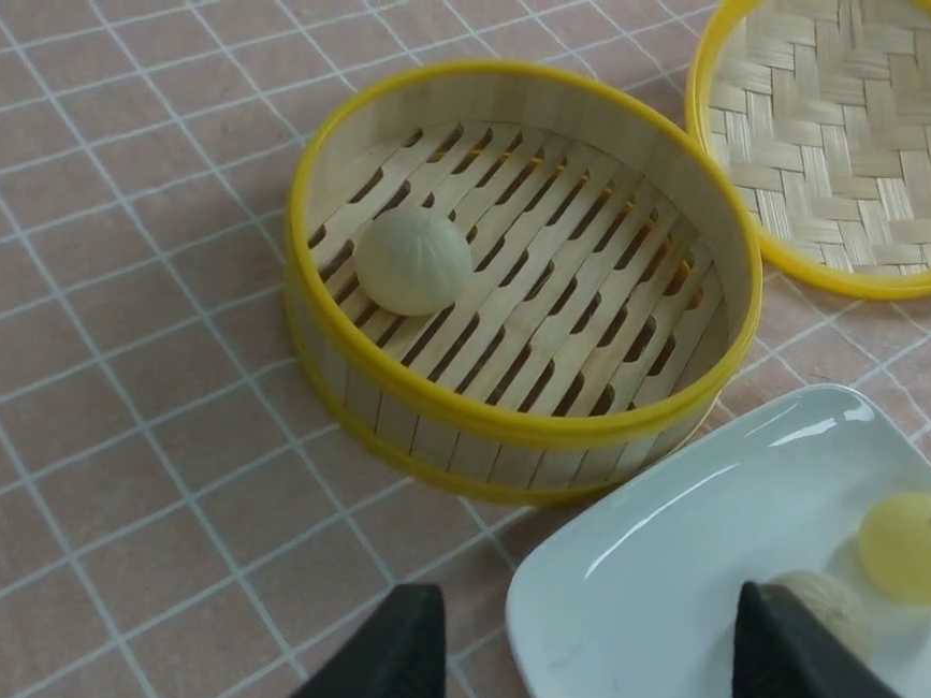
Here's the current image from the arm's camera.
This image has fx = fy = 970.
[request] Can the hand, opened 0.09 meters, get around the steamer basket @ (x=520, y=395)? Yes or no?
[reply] No
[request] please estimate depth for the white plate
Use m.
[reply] Roughly 0.44 meters
